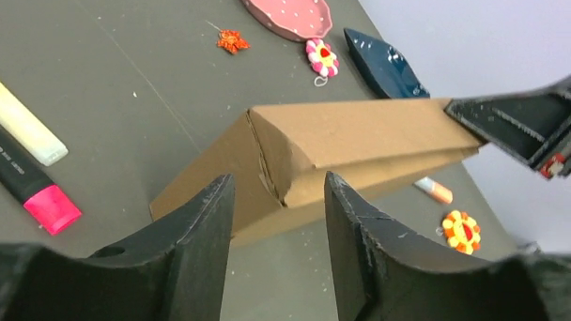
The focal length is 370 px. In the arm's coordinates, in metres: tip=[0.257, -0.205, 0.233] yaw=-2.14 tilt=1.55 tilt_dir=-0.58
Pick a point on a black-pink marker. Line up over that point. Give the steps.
Black-pink marker: pixel (41, 197)
Going straight down, the gripper lands at: (137, 301)
Gap right in the picture: about -0.093 m
Gap up in the picture: about 0.057 m
Picture right, in the arm's axes = (cos(yaw), sin(yaw)) = (cos(-2.14), sin(-2.14)) = (-0.539, -0.842)
Picture up, in the arm's axes = (-sin(yaw), cos(yaw)) = (0.842, -0.539)
Move = gap right * picture right + gap up * picture up = -0.093 * (-0.539, -0.842) + 0.057 * (0.842, -0.539) = (0.098, 0.048) m
Goal = tip + move = (0.257, -0.205) + (0.098, 0.048) = (0.355, -0.157) m
Distance to move = sqrt(0.098^2 + 0.048^2) = 0.109 m
Lined up to begin with (within 0.02 m)? 0.109 >= 0.02, so no
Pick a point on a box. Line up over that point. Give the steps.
Box: pixel (381, 144)
Going straight down, the gripper lands at: (137, 301)
Gap right in the picture: about 0.092 m
Gap up in the picture: about 0.070 m
Picture right, in the arm's axes = (cos(yaw), sin(yaw)) = (cos(-2.14), sin(-2.14)) = (-0.539, -0.842)
Picture up, in the arm's axes = (-sin(yaw), cos(yaw)) = (0.842, -0.539)
Move = gap right * picture right + gap up * picture up = 0.092 * (-0.539, -0.842) + 0.070 * (0.842, -0.539) = (0.009, -0.115) m
Goal = tip + move = (0.257, -0.205) + (0.009, -0.115) = (0.266, -0.320) m
Distance to move = sqrt(0.009^2 + (-0.115)^2) = 0.115 m
Lined up to begin with (within 0.02 m)? 0.115 >= 0.02, so no
